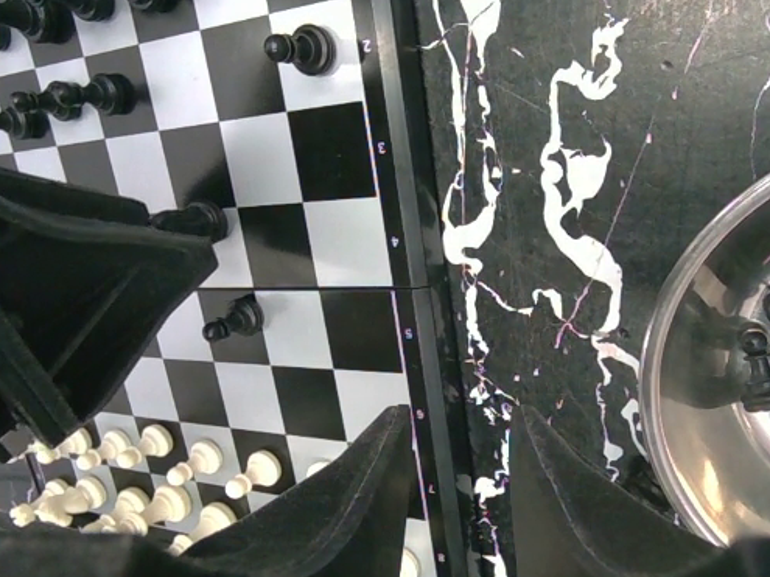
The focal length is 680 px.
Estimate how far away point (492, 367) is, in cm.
25.2
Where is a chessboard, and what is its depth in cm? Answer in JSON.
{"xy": [279, 143], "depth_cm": 24.0}
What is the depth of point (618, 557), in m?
0.069
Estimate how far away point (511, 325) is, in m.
0.243
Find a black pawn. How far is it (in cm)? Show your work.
Pixel: (307, 50)
Edges: (265, 50), (335, 50)
Span in the image = 335 − 265 = 70 px
Real span ≈ 2.2 cm
Depth = focal length × real span ÷ span in the image = 680 × 2.2 ÷ 70 = 21.4 cm
